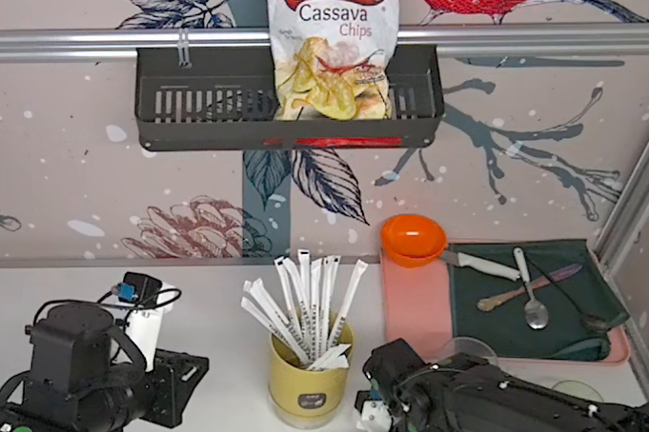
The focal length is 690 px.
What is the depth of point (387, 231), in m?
1.200
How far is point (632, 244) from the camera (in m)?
1.203
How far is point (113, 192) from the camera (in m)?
1.182
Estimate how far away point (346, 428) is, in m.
1.020
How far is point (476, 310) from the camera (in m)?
1.156
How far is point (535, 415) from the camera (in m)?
0.593
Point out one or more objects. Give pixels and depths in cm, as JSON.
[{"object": "yellow straw cup", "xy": [303, 398], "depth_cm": 93.8}, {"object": "orange bowl", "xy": [407, 240], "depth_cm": 119.4}, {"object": "white handle knife", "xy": [463, 258], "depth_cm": 121.2}, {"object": "metal spoon", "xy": [537, 315], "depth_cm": 114.6}, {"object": "green mat", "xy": [563, 304], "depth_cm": 115.4}, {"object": "wooden spoon", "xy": [485, 305], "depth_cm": 115.0}]
